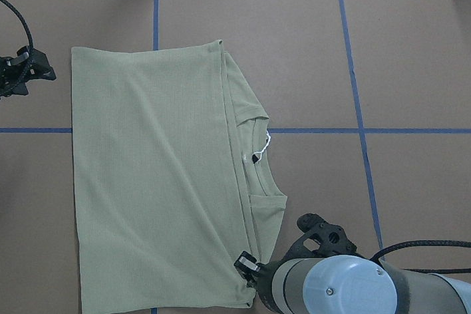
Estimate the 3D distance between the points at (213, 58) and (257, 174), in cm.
25.8
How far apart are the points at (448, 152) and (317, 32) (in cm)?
35.4
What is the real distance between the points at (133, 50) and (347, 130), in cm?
45.7
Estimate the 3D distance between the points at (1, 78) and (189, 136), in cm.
37.4
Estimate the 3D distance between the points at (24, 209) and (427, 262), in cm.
72.3
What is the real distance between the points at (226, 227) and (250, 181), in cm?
9.9
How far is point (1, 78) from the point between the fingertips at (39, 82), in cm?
13.2
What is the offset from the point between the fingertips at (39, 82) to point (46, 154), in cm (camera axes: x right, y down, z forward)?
-1.8, 10.9, 11.8
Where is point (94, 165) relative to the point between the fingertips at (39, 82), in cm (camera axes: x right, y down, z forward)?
7.7, 13.2, 8.9
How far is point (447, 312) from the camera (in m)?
0.469
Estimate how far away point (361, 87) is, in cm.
93.7
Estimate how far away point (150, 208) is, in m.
0.829
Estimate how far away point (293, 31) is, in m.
0.983
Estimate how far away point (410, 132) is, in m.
0.896
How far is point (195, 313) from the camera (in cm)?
77.9
